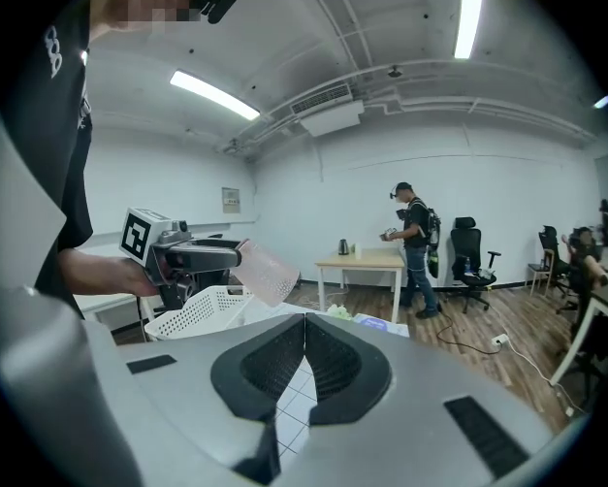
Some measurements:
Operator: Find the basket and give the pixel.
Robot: <203, 310>
